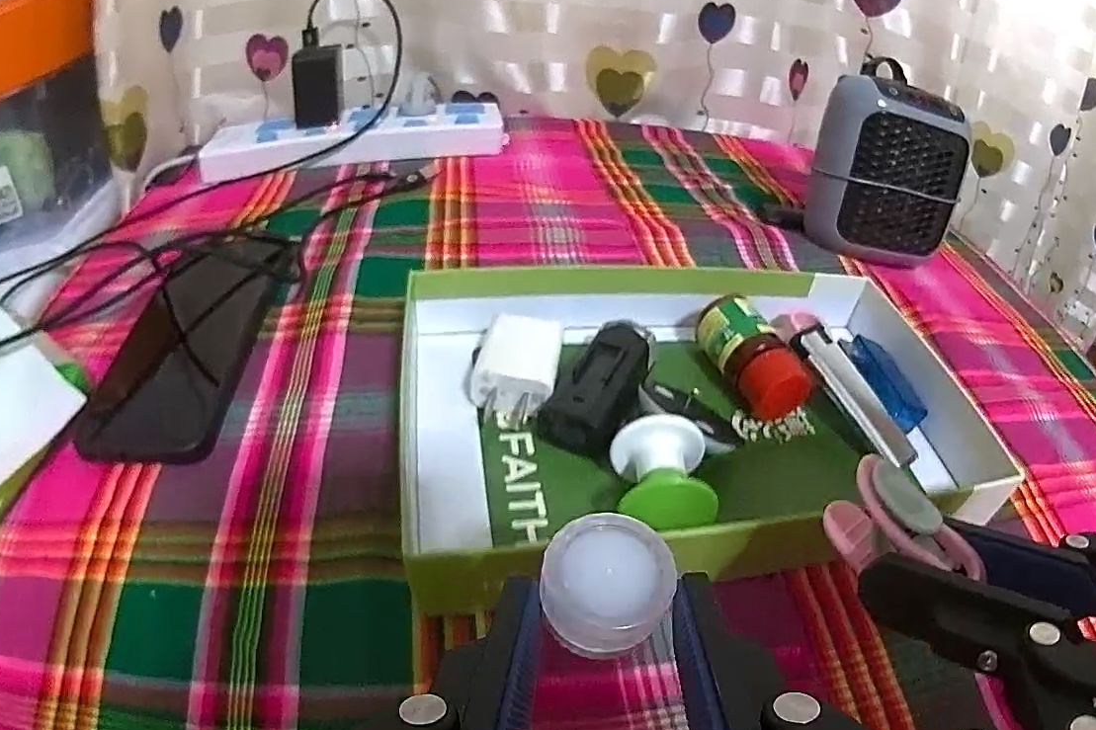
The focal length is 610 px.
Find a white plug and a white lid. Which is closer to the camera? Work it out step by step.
White plug: pixel (516, 360), depth ≈ 23.7 cm
White lid: pixel (608, 587), depth ≈ 11.6 cm
Compare the depths: 11.6 < 23.7
Closer: white lid
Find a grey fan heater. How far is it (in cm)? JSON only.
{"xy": [889, 175], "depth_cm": 34.4}
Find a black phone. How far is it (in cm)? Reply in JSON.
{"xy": [183, 358], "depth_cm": 23.2}
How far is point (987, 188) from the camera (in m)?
0.637
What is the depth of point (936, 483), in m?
0.249
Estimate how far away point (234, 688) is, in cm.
15.1
